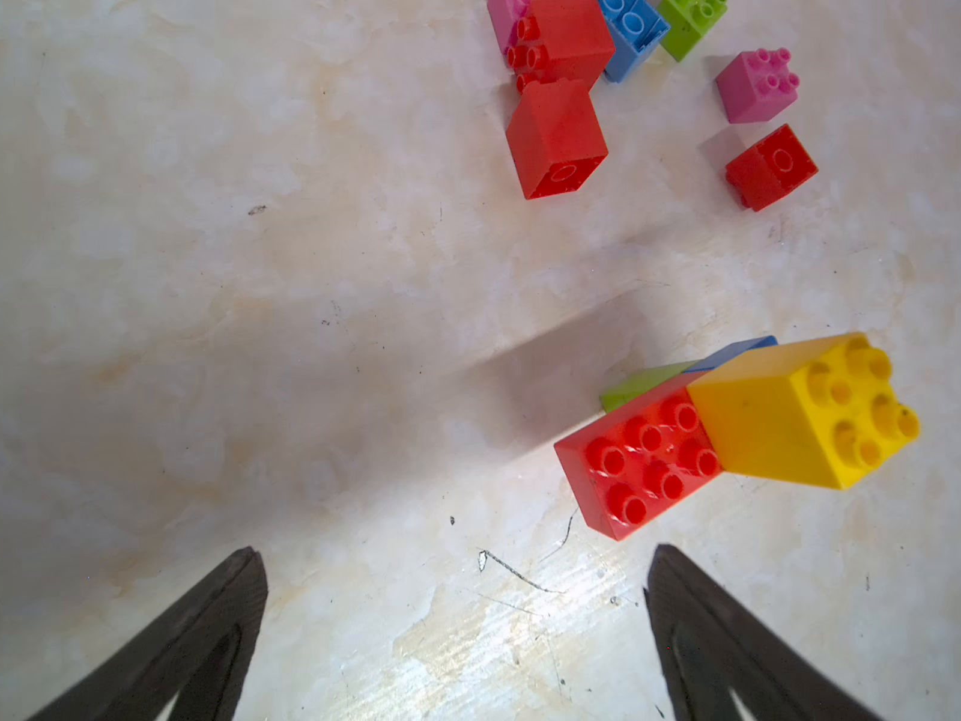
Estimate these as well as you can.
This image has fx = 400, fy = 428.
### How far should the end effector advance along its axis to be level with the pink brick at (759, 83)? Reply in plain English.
Estimated 21.5cm.

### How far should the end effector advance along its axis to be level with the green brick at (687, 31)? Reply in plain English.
Estimated 23.2cm.

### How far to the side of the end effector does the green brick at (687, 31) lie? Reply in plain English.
Close to 14.2cm to the right.

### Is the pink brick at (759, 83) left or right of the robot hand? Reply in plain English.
Right, that's it.

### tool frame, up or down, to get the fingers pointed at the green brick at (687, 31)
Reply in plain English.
You'd move up.

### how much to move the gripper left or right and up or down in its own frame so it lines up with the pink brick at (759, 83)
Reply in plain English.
Move the gripper 18.3cm to the right and 10.9cm up.

